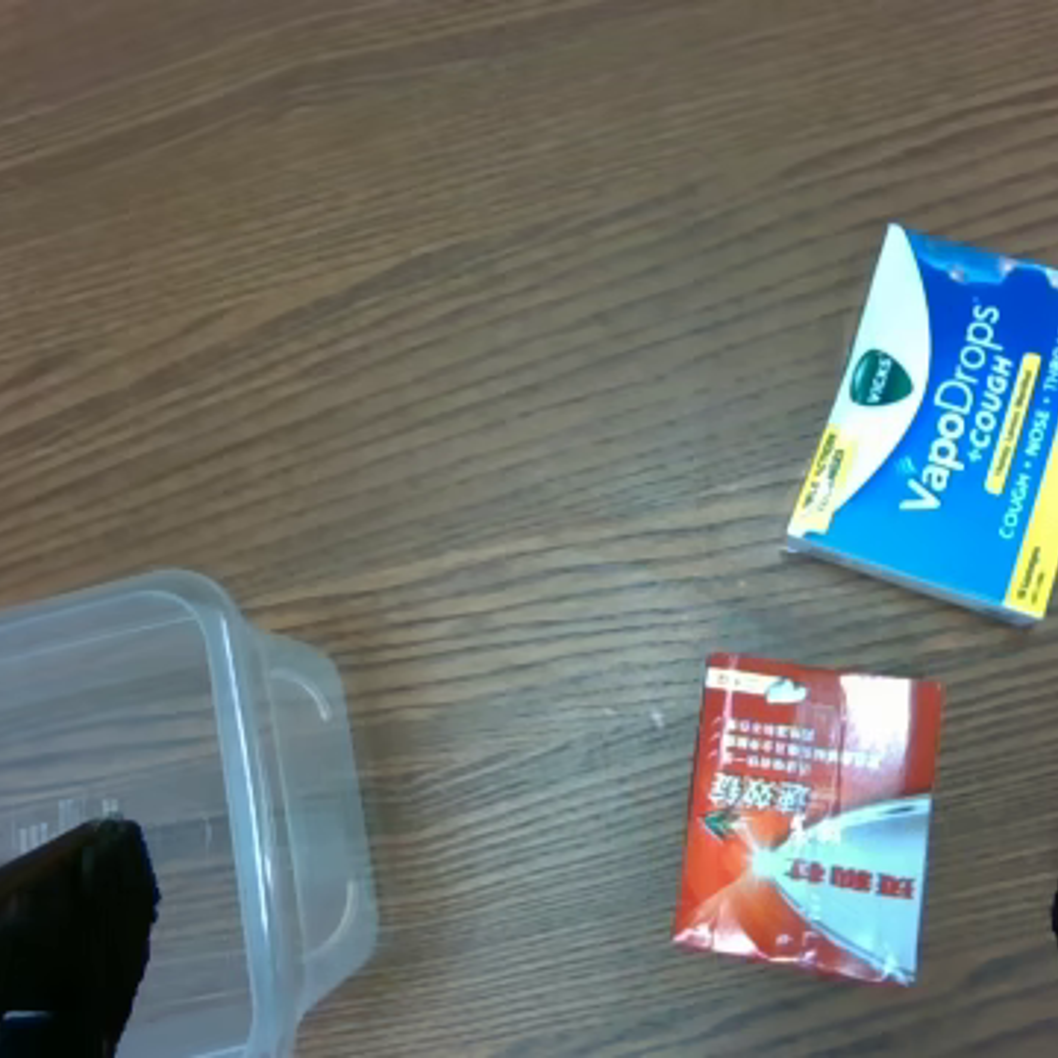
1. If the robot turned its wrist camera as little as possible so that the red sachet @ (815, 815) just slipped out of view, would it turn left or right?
Left.
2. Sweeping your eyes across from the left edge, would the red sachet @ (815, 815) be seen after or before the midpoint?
After.
